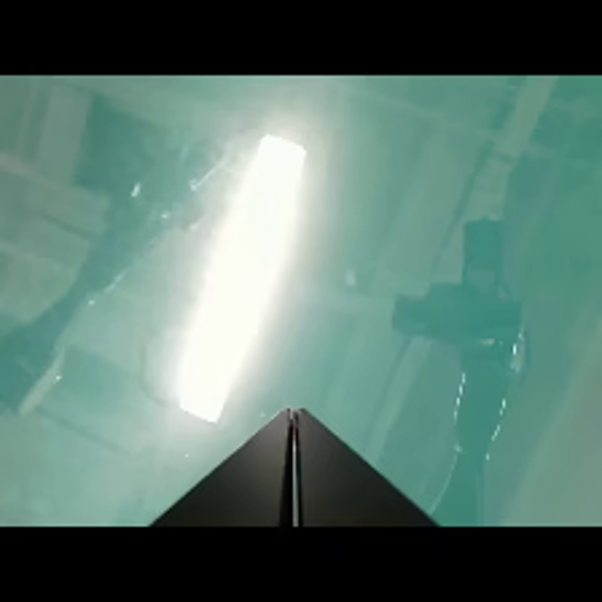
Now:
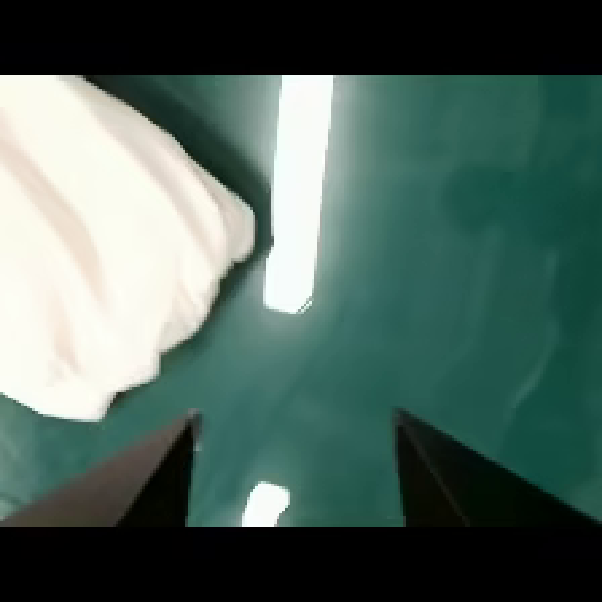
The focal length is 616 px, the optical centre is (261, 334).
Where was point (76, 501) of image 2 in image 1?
on the gripper
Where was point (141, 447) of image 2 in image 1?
on the gripper
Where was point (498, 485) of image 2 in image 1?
on the gripper
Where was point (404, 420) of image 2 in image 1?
on the gripper
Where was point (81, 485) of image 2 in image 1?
on the gripper
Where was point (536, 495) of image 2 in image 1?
on the gripper
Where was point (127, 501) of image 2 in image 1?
on the gripper
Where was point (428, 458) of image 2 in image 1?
on the gripper
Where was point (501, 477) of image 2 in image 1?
on the gripper
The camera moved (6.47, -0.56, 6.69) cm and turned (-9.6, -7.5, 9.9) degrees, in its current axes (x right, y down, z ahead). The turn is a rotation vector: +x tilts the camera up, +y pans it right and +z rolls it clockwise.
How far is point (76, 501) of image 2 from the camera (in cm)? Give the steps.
Match in image 1: it moves with the camera, so can't triangulate
Estimated depth ≈ 11.3 cm
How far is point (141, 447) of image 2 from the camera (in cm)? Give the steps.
Match in image 1: it moves with the camera, so can't triangulate
Estimated depth ≈ 14.0 cm
